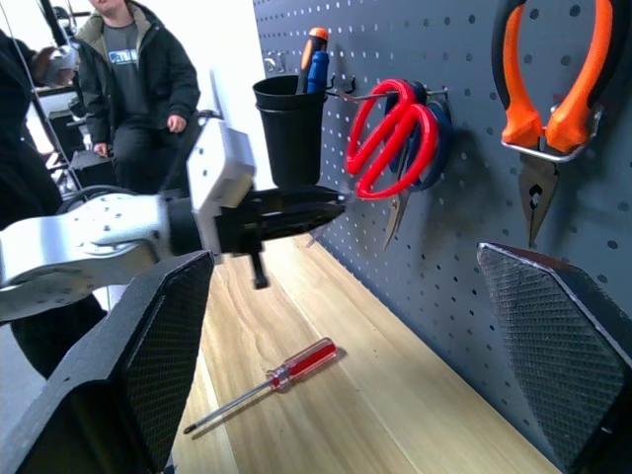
Could you check which is nearer to the camera, the spot at (476, 449) or the spot at (289, 155)?
Answer:
The spot at (476, 449) is closest.
Which is the more distant of the spot at (118, 331) and the spot at (43, 278)?
Answer:
Looks like the spot at (43, 278).
So how far away from us is the spot at (234, 456) in this picture?
Answer:
375 millimetres, roughly.
Distance from the spot at (289, 155) to the spot at (118, 331)?
Answer:
They're about 418 millimetres apart.
Order the spot at (286, 424) and the spot at (602, 155) by distance to the camera: which is closest?
Answer:
The spot at (602, 155) is nearer.
